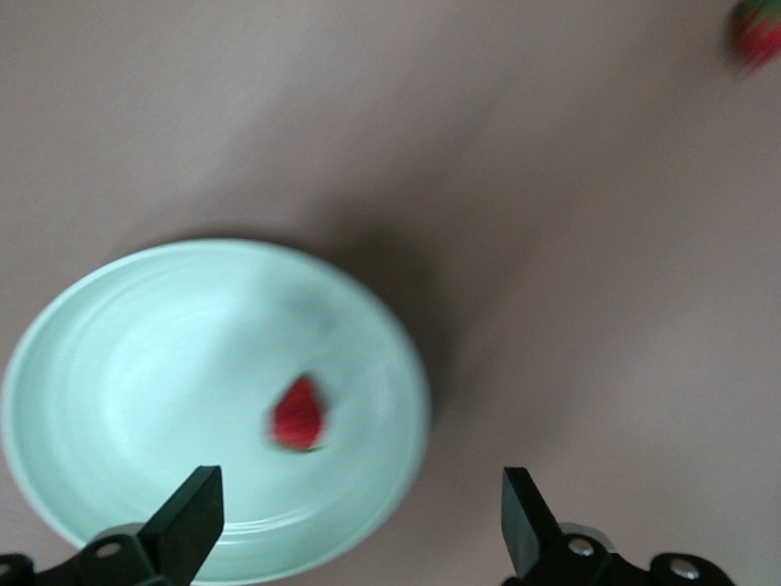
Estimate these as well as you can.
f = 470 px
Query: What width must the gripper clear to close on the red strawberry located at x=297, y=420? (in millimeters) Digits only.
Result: 26
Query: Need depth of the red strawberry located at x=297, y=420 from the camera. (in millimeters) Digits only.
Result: 240
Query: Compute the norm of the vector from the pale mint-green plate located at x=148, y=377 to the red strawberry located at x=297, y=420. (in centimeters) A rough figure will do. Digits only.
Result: 8
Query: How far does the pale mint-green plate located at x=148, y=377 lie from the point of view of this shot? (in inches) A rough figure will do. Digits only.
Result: 9
